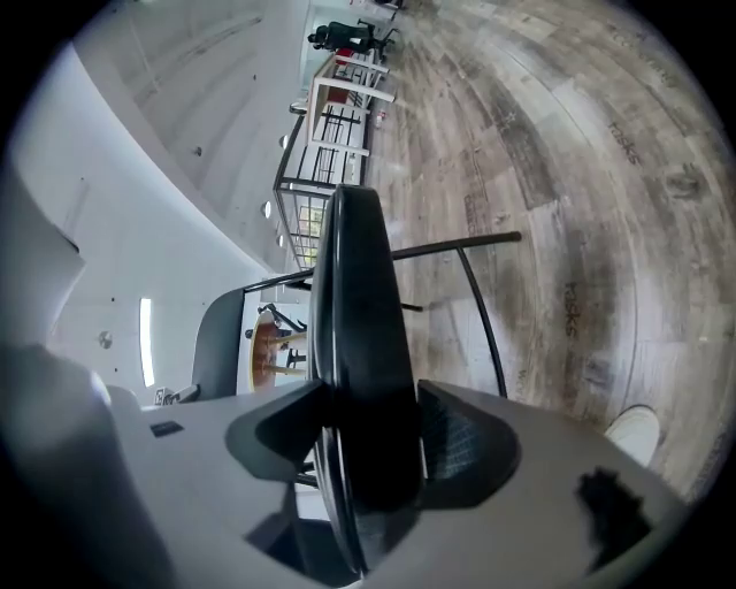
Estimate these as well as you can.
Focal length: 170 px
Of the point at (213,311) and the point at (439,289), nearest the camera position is the point at (213,311).
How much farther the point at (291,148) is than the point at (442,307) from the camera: one hundred ten centimetres.
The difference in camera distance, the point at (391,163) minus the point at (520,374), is seventy-eight centimetres.
